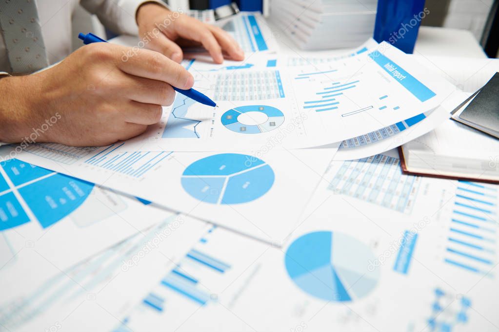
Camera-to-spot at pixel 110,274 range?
195 mm.
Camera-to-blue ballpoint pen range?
305 mm.
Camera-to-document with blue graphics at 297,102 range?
326 mm.
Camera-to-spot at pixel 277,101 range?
331 mm.
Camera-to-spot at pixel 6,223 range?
225 mm.
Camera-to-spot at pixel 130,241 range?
211 mm.
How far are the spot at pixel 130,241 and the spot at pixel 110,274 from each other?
22 mm.
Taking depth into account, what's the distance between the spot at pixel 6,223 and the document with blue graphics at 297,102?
231 mm.
